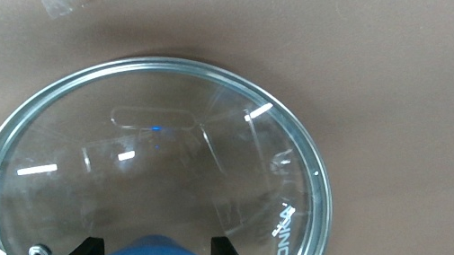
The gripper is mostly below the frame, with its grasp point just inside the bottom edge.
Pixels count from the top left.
Query: Horizontal and vertical move so the jaws point at the round lid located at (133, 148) (mm)? A rough figure will do. Return JSON. Count right and down as positive.
Result: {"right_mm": -11, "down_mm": -48}
